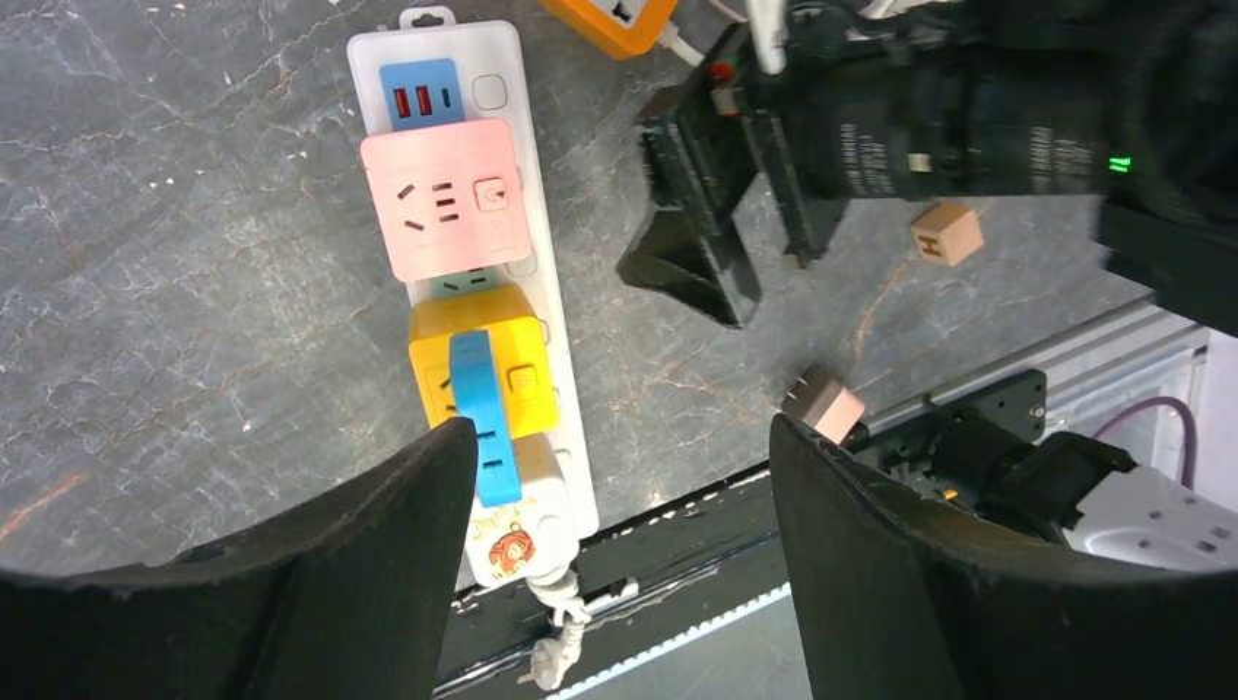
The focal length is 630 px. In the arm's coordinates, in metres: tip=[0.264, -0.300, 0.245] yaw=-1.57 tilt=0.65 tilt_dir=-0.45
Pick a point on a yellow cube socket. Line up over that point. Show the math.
Yellow cube socket: at (497, 309)
Spot straight below the gripper: (505, 283)
Error right in the picture ~ -0.008 m
Error up in the picture ~ -0.007 m
Picture right, in the arm's axes = (cos(yaw), sin(yaw)) = (cos(-1.57), sin(-1.57)) = (0.001, -1.000)
Picture up, in the arm's axes = (-sin(yaw), cos(yaw)) = (1.000, 0.001)
Move = error right * picture right + error up * picture up = -0.008 * (0.001, -1.000) + (-0.007) * (1.000, 0.001) = (-0.007, 0.008) m
Target = tip + move = (0.264, -0.300) + (-0.007, 0.008) = (0.257, -0.292) m
Distance to move = sqrt((-0.007)**2 + 0.008**2) = 0.011 m
Already lined up (within 0.02 m)? 0.011 < 0.02, so yes
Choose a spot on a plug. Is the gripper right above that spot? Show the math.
Plug: at (440, 168)
Spot straight below the gripper: (505, 283)
Error right in the picture ~ -0.029 m
Error up in the picture ~ 0.057 m
Picture right, in the arm's axes = (cos(yaw), sin(yaw)) = (cos(-1.57), sin(-1.57)) = (0.001, -1.000)
Picture up, in the arm's axes = (-sin(yaw), cos(yaw)) = (1.000, 0.001)
Move = error right * picture right + error up * picture up = -0.029 * (0.001, -1.000) + 0.057 * (1.000, 0.001) = (0.057, 0.029) m
Target = tip + move = (0.264, -0.300) + (0.057, 0.029) = (0.321, -0.271) m
Distance to move = sqrt(0.057**2 + 0.029**2) = 0.064 m
Lined up (within 0.02 m)? 0.064 >= 0.02, so no
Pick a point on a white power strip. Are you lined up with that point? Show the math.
White power strip: at (479, 44)
Spot straight below the gripper: (505, 283)
Error right in the picture ~ -0.004 m
Error up in the picture ~ 0.113 m
Picture right, in the arm's axes = (cos(yaw), sin(yaw)) = (cos(-1.57), sin(-1.57)) = (0.001, -1.000)
Picture up, in the arm's axes = (-sin(yaw), cos(yaw)) = (1.000, 0.001)
Move = error right * picture right + error up * picture up = -0.004 * (0.001, -1.000) + 0.113 * (1.000, 0.001) = (0.113, 0.004) m
Target = tip + move = (0.264, -0.300) + (0.113, 0.004) = (0.377, -0.296) m
Distance to move = sqrt(0.113**2 + 0.004**2) = 0.113 m
Lined up (within 0.02 m)? 0.113 >= 0.02, so no
